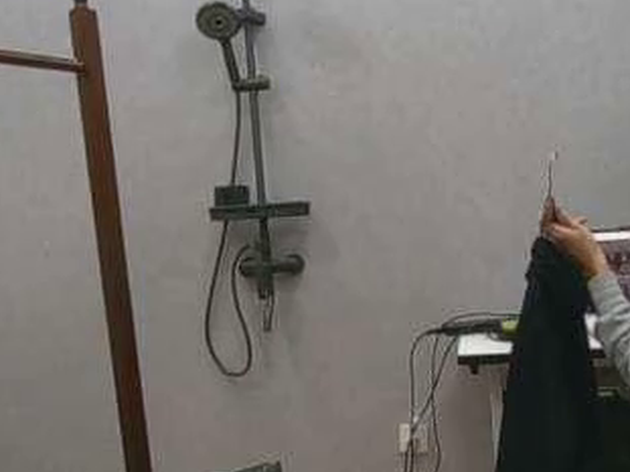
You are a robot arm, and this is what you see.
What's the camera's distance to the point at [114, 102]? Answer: 97 in
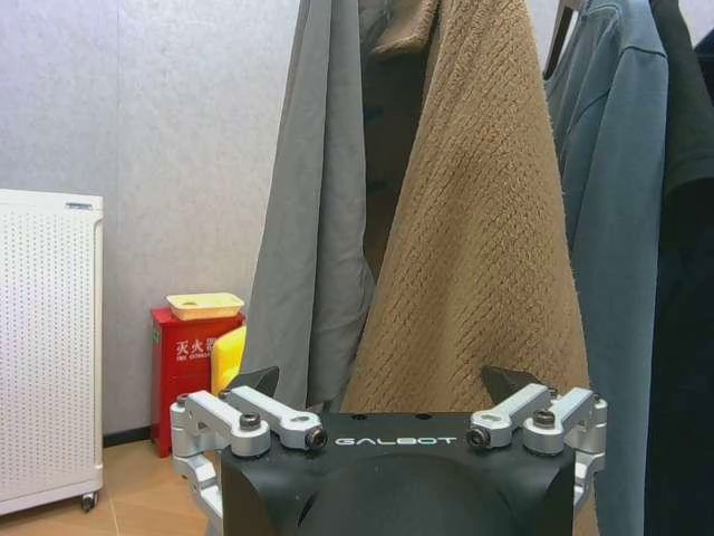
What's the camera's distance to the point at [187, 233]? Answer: 76 in
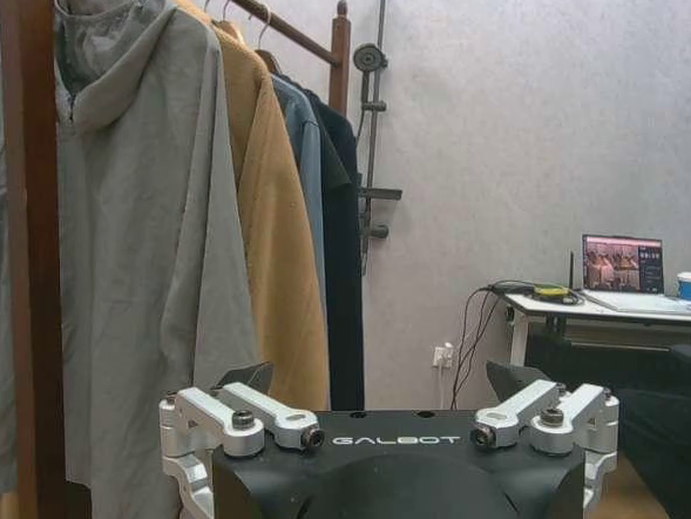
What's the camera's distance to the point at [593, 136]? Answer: 77 in
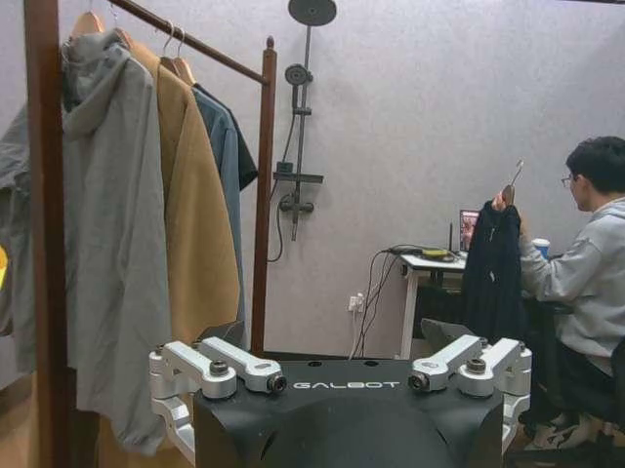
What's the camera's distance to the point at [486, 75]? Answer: 83 in
